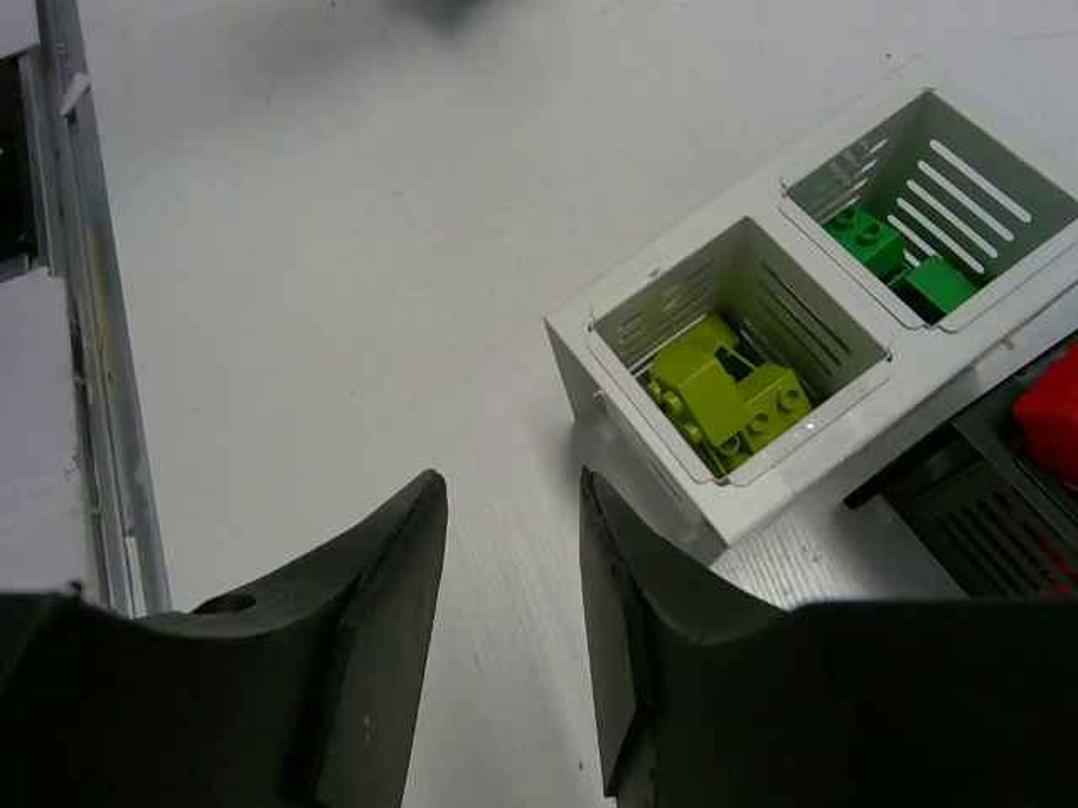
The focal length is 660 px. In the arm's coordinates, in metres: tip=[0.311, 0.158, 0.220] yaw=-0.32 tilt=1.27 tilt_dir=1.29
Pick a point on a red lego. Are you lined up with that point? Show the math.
Red lego: pixel (1046, 411)
Going straight down, the gripper lands at: (577, 592)
Offset right in the picture ≈ 0.149 m
Offset up in the picture ≈ 0.033 m
Picture right, in the arm's axes = (cos(yaw), sin(yaw)) = (cos(-0.32), sin(-0.32)) = (0.949, -0.315)
Picture up, in the arm's axes = (-sin(yaw), cos(yaw)) = (0.315, 0.949)
Move = offset right × picture right + offset up × picture up = 0.149 × (0.949, -0.315) + 0.033 × (0.315, 0.949) = (0.152, -0.016) m
Target = tip + move = (0.311, 0.158) + (0.152, -0.016) = (0.463, 0.142) m
Distance to move = √(0.152² + (-0.016)²) = 0.153 m
Lined up (within 0.02 m)? 0.153 ≥ 0.02, so no
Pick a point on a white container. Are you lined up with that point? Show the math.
White container: pixel (753, 260)
Going straight down, the gripper lands at: (577, 592)
Offset right in the picture ≈ 0.081 m
Offset up in the picture ≈ 0.117 m
Picture right, in the arm's axes = (cos(yaw), sin(yaw)) = (cos(-0.32), sin(-0.32)) = (0.949, -0.315)
Picture up, in the arm's axes = (-sin(yaw), cos(yaw)) = (0.315, 0.949)
Move = offset right × picture right + offset up × picture up = 0.081 × (0.949, -0.315) + 0.117 × (0.315, 0.949) = (0.114, 0.086) m
Target = tip + move = (0.311, 0.158) + (0.114, 0.086) = (0.425, 0.244) m
Distance to move = √(0.114² + 0.086²) = 0.143 m
Lined up (within 0.02 m)? 0.143 ≥ 0.02, so no
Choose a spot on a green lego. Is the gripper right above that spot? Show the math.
Green lego: pixel (873, 243)
Going straight down, the gripper lands at: (577, 592)
Offset right in the picture ≈ 0.142 m
Offset up in the picture ≈ 0.141 m
Picture right, in the arm's axes = (cos(yaw), sin(yaw)) = (cos(-0.32), sin(-0.32)) = (0.949, -0.315)
Picture up, in the arm's axes = (-sin(yaw), cos(yaw)) = (0.315, 0.949)
Move = offset right × picture right + offset up × picture up = 0.142 × (0.949, -0.315) + 0.141 × (0.315, 0.949) = (0.179, 0.089) m
Target = tip + move = (0.311, 0.158) + (0.179, 0.089) = (0.490, 0.247) m
Distance to move = √(0.179² + 0.089²) = 0.200 m
Lined up (within 0.02 m)? 0.200 ≥ 0.02, so no
